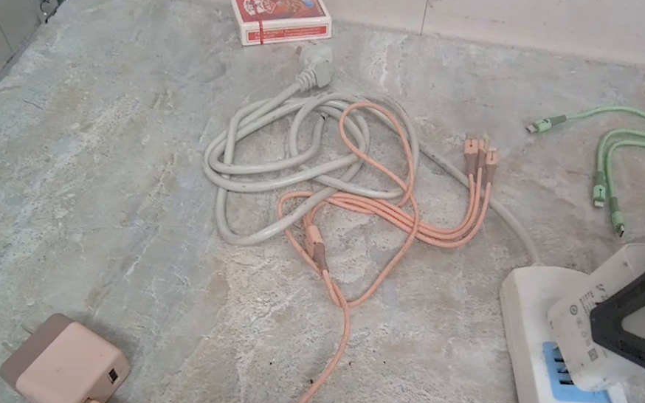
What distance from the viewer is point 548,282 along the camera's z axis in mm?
299

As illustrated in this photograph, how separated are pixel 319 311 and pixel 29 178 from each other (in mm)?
234

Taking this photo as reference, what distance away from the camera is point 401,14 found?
569 millimetres

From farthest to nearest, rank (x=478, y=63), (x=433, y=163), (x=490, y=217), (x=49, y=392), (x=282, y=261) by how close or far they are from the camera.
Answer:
(x=478, y=63) → (x=433, y=163) → (x=490, y=217) → (x=282, y=261) → (x=49, y=392)

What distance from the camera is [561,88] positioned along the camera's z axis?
1.616ft

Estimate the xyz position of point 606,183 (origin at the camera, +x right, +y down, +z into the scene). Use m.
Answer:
(0.238, -0.012, 0.404)

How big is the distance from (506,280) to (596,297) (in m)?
0.081

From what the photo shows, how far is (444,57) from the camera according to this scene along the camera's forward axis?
1.693 feet

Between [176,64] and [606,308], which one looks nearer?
[606,308]

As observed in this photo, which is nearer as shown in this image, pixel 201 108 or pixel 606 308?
pixel 606 308

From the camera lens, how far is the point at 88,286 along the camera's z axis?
0.321m

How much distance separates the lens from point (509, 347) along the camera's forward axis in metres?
0.297

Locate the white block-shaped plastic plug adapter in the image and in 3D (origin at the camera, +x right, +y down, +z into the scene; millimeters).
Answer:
(580,330), at (134, 63, 242)

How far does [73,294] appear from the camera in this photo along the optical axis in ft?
1.038

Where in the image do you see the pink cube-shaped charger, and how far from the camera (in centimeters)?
(67, 372), 25.5 centimeters

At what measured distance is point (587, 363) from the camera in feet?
0.766

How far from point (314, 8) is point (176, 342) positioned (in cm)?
35.0

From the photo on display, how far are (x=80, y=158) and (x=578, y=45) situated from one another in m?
0.510

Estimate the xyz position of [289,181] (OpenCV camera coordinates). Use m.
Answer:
(-0.022, -0.010, 0.358)
